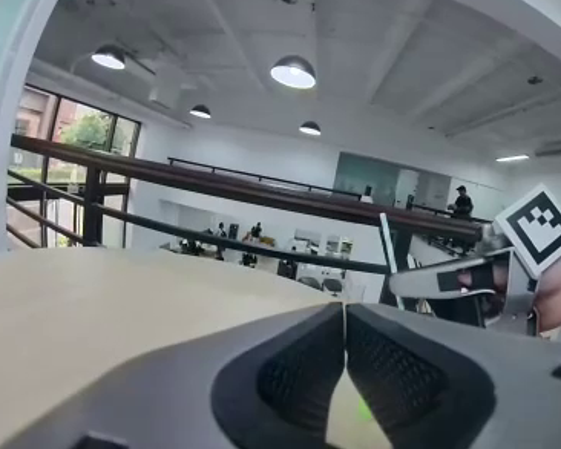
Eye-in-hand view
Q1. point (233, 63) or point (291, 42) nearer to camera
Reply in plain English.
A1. Going with point (291, 42).

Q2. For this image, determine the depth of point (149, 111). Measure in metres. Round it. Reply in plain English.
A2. 5.5 metres, roughly.

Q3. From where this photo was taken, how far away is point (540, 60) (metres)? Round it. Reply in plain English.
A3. About 1.5 metres from the camera.

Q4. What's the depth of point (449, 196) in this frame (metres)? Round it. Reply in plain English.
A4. Close to 5.8 metres.

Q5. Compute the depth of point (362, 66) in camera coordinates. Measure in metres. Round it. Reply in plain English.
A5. Approximately 4.1 metres.

